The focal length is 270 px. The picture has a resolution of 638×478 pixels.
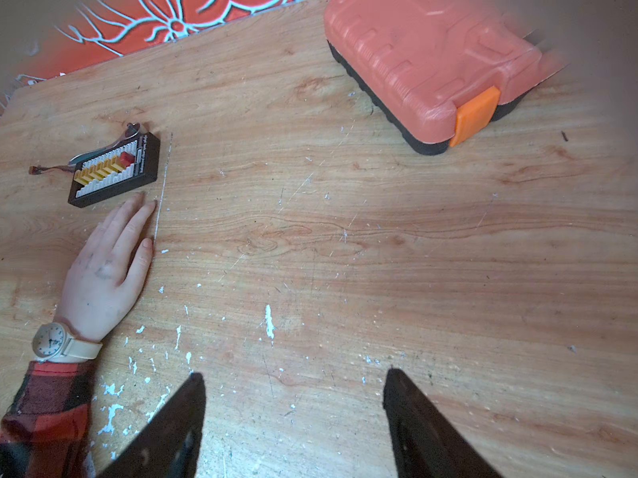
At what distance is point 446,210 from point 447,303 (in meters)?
0.072

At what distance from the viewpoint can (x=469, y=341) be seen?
20.6cm

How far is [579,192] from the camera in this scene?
218 millimetres

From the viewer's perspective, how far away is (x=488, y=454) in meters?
0.185

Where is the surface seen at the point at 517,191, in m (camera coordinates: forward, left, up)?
(0.229, -0.157, 0.036)

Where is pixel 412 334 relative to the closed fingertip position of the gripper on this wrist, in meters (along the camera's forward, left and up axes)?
(0.120, -0.079, -0.020)

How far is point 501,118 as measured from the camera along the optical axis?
0.806ft

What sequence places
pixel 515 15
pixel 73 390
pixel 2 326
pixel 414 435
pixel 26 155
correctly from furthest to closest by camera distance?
pixel 26 155
pixel 2 326
pixel 73 390
pixel 515 15
pixel 414 435

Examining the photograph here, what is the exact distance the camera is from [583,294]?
0.652ft

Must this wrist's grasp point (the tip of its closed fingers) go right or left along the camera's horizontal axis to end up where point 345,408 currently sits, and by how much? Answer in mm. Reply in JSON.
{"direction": "right", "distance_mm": 28}

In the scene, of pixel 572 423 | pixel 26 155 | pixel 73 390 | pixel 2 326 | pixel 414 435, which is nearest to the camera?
pixel 414 435

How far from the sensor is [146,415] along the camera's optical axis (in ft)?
0.813

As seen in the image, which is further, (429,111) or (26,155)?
(26,155)

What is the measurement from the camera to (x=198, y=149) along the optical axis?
1.120ft

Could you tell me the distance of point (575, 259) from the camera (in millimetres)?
206

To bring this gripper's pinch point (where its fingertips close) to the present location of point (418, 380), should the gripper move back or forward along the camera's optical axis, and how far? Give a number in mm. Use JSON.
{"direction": "forward", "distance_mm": 110}

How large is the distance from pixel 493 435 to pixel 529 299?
88 mm

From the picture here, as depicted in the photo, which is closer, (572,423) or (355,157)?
(572,423)

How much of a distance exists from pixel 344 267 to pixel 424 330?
77 millimetres

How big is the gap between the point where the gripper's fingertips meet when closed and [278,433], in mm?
157

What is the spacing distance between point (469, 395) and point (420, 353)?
0.121 feet

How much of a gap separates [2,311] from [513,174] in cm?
64.2

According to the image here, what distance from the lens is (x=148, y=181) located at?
0.341 meters

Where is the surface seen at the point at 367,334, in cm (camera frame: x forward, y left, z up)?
(22.4, -3.8, -7.2)

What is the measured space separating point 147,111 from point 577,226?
20.78 inches

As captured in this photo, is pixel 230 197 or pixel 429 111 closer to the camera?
pixel 429 111

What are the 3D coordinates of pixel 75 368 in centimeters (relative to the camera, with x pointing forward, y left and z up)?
(25.1, 24.5, -12.2)
